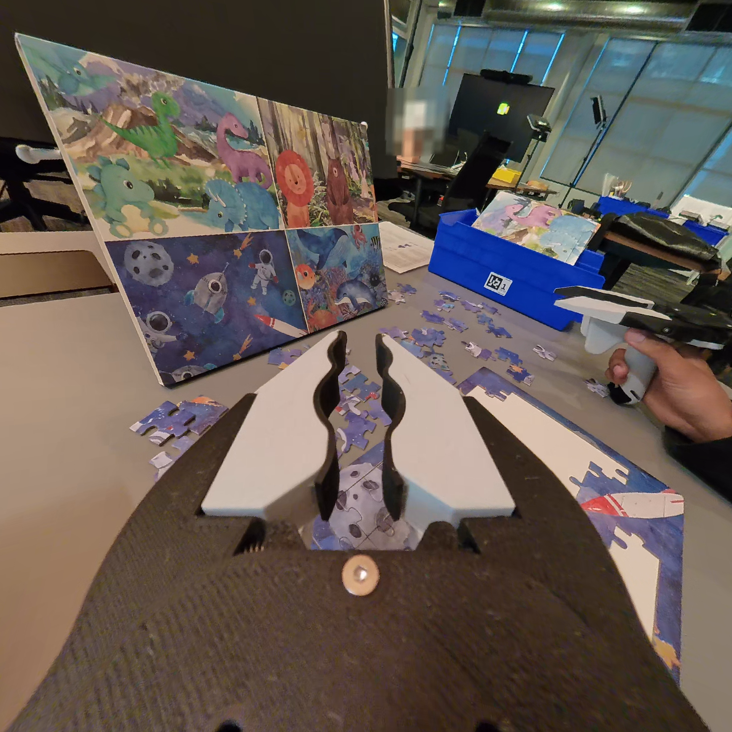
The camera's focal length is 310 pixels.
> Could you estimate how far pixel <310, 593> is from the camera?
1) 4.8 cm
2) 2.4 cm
1
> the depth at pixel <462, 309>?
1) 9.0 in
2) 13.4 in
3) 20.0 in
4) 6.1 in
3
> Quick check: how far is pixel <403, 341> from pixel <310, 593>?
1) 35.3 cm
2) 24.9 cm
1
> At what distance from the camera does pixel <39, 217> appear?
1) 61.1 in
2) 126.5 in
1
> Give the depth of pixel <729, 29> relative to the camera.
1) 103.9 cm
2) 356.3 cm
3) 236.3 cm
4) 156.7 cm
2
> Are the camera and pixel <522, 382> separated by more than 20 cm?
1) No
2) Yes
2
